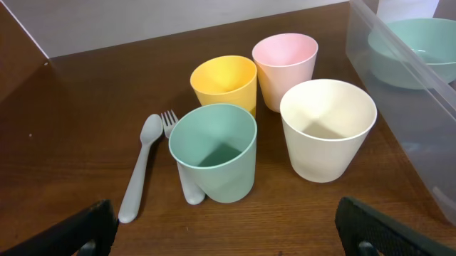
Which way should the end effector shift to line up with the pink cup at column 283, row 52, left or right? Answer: Right.
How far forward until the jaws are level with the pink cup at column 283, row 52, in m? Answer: About 0.252 m.
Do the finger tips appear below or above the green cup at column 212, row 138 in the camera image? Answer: Below.
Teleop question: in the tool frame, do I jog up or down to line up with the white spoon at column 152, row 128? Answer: Down.
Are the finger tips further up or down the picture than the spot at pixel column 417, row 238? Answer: Up.
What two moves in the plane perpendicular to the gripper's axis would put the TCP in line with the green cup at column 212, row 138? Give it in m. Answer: 0.017 m to the left, 0.048 m down.
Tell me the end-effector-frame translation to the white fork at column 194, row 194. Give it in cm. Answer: 3.7 cm to the left, 10.3 cm down, 12.4 cm forward.
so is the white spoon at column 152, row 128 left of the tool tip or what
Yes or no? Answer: Yes.
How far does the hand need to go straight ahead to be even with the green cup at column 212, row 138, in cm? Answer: About 15.0 cm.
